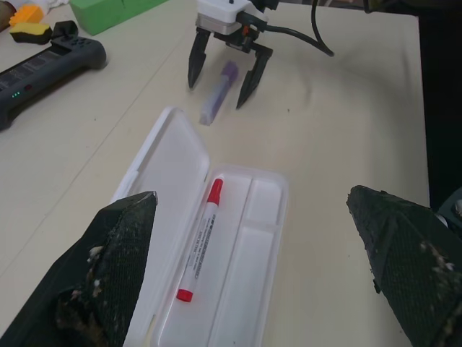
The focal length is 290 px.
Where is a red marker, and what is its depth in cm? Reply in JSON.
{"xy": [188, 282], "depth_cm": 24.6}
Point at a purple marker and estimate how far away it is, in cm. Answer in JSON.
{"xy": [229, 72], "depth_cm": 42.3}
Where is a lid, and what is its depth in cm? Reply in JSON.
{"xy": [170, 164], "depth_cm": 25.6}
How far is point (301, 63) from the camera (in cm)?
43.0
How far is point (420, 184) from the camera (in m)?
0.303
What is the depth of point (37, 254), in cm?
28.1
